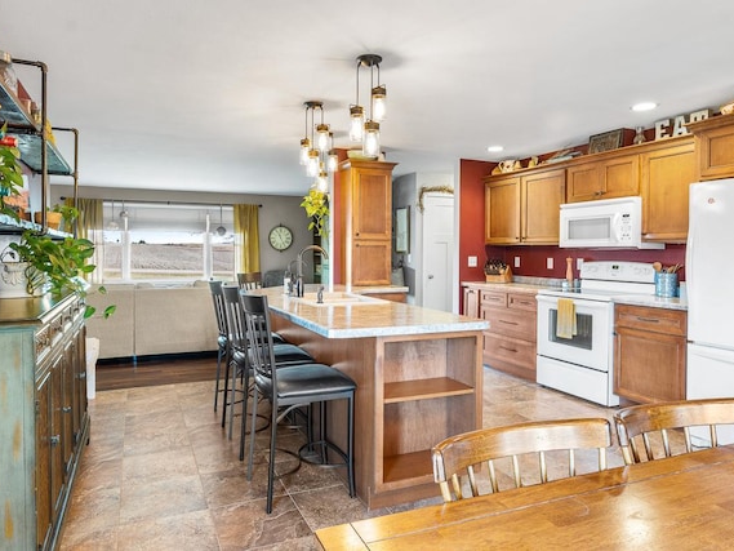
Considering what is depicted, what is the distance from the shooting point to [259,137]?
498 centimetres

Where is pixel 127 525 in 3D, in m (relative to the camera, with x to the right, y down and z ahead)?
(-1.05, 1.10, 2.35)

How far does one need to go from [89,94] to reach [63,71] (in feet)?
1.59

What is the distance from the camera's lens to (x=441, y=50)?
2793mm

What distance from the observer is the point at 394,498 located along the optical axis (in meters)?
2.46

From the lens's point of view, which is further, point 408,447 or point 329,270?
point 329,270

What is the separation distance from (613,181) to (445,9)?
2.77m

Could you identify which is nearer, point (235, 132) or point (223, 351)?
point (223, 351)

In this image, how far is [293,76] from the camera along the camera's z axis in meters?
3.25

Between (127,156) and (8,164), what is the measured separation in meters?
4.44

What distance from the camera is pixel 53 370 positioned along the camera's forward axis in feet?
6.77

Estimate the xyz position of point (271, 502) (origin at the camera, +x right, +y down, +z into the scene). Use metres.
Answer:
(-0.44, 1.05, 2.46)

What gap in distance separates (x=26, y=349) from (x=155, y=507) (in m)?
1.19

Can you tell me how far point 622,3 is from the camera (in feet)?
7.33

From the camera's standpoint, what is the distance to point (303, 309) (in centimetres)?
304

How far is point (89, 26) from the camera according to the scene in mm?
2556

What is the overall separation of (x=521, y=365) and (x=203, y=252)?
6.78 m

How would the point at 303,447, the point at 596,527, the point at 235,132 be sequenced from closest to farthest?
the point at 596,527 → the point at 303,447 → the point at 235,132

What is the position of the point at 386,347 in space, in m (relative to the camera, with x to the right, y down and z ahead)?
(0.10, 0.36, 2.63)

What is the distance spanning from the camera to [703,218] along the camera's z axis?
3.19m

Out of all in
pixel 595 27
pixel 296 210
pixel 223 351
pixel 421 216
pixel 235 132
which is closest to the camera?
pixel 595 27

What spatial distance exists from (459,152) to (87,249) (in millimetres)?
4003
